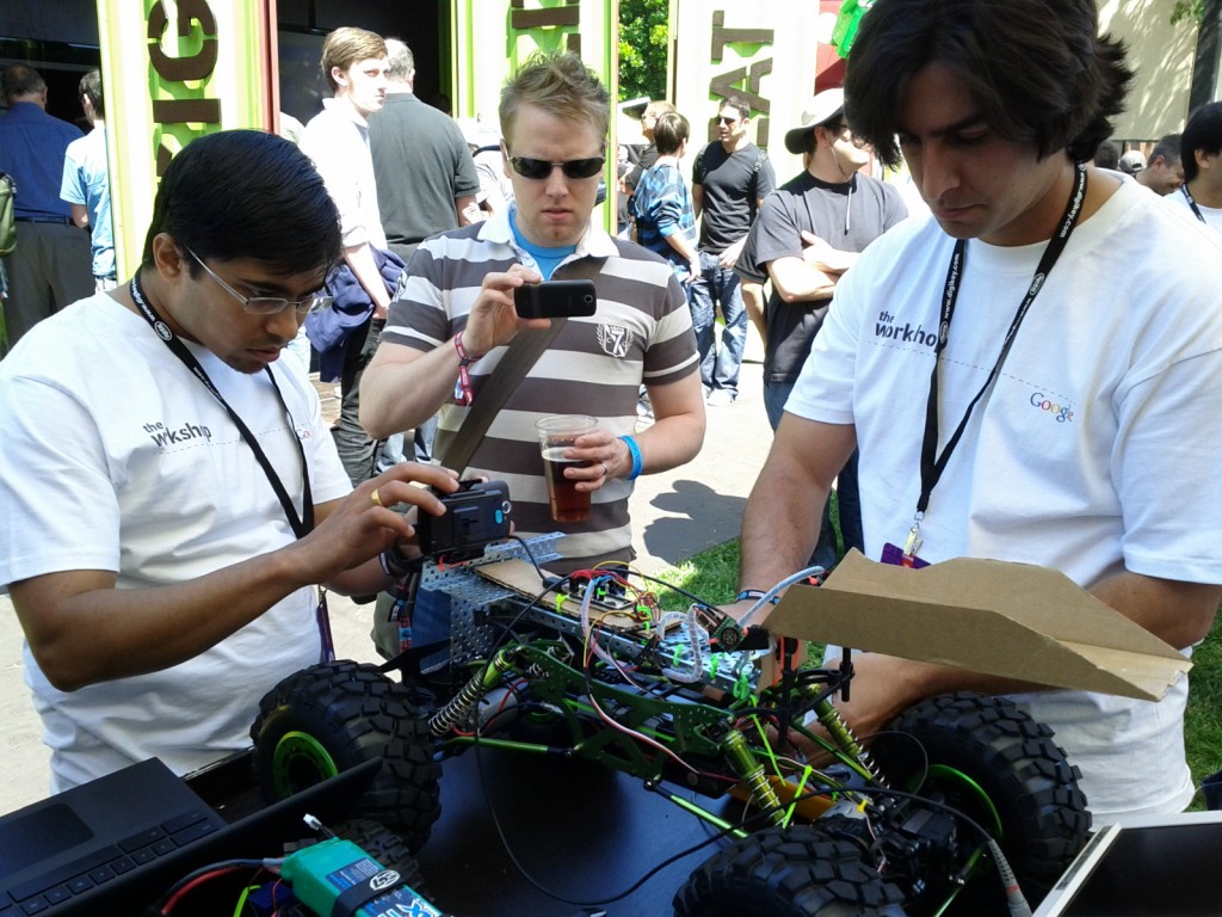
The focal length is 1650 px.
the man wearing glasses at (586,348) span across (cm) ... 42
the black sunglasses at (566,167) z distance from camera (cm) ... 222
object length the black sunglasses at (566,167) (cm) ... 12
